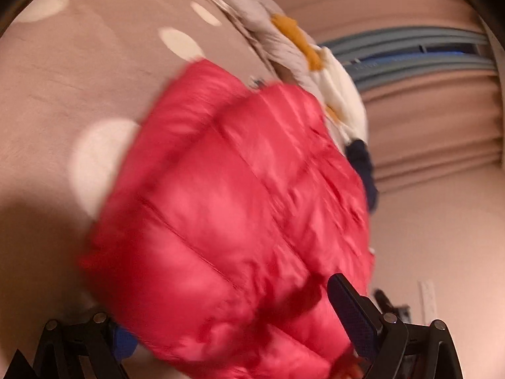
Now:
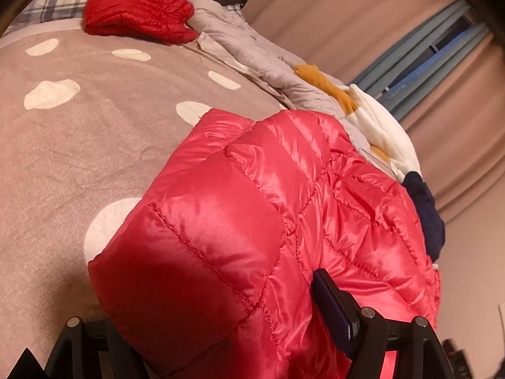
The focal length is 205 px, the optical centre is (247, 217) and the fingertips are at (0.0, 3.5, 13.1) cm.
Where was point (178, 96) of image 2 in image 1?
[164, 21]
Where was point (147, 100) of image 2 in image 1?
[134, 21]
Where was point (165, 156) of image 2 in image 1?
[152, 80]
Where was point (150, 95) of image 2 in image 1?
[138, 16]
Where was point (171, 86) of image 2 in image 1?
[158, 11]
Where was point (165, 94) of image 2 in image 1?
[152, 17]
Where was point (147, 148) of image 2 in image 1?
[135, 71]
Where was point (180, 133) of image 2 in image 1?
[165, 59]
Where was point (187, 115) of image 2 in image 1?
[172, 43]
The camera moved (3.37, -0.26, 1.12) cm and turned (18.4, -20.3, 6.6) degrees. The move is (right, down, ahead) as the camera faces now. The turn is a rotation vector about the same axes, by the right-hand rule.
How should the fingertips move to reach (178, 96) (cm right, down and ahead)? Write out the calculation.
In image 1: (164, 21)
Lens distortion: too large to triangulate
Depth by eye ≈ 20.2 cm
Right of the camera ≈ -8.3 cm
Down from the camera ≈ -14.4 cm
Offset = (right, down, depth) - fingertips = (-8.3, -14.4, 20.2) - (0.0, 3.5, 13.1) = (-8.3, -17.9, 7.1) cm
Between the fingers? no
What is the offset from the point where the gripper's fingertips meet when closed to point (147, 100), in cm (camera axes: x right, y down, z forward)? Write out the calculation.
In image 1: (134, 21)
Lens distortion: too large to triangulate
Depth by eye ≈ 16.6 cm
Right of the camera ≈ -10.3 cm
Down from the camera ≈ -12.0 cm
Offset = (right, down, depth) - fingertips = (-10.3, -12.0, 16.6) - (0.0, 3.5, 13.1) = (-10.3, -15.5, 3.5) cm
Between the fingers? no
